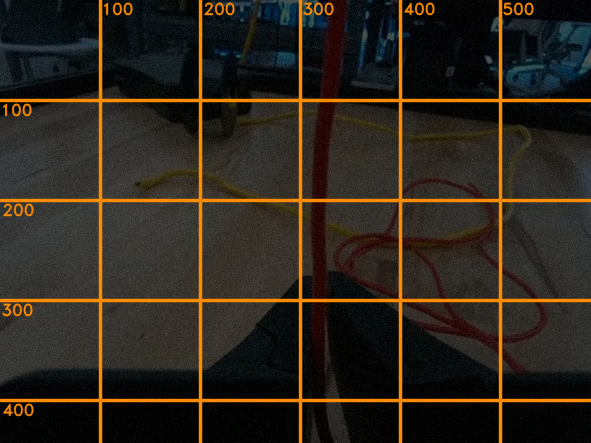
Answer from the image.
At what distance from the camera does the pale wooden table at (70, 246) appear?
approximately 18.4cm
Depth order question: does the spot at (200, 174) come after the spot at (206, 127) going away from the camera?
no
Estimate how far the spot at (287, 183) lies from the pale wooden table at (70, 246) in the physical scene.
approximately 13.3cm
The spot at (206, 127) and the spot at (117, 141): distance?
approximately 7.8cm
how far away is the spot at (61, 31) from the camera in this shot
approximately 149.1cm
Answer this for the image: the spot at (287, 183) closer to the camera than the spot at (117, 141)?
yes
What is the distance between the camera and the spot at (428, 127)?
approximately 40.5cm
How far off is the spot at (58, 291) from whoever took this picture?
approximately 15.6cm
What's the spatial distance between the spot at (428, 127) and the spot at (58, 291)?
approximately 36.0cm
